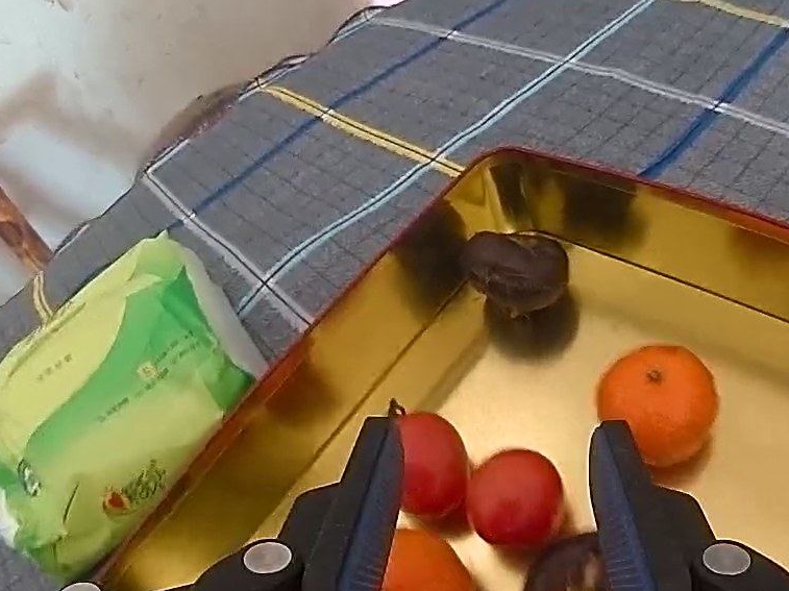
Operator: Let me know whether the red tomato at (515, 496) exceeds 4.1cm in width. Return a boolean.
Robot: False
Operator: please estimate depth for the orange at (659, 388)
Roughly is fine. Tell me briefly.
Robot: Maybe 19cm.
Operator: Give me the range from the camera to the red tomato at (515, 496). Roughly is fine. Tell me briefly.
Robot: Looks like 18cm.
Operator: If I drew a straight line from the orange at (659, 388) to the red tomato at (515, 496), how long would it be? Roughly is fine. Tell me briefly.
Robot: Roughly 5cm in a straight line.
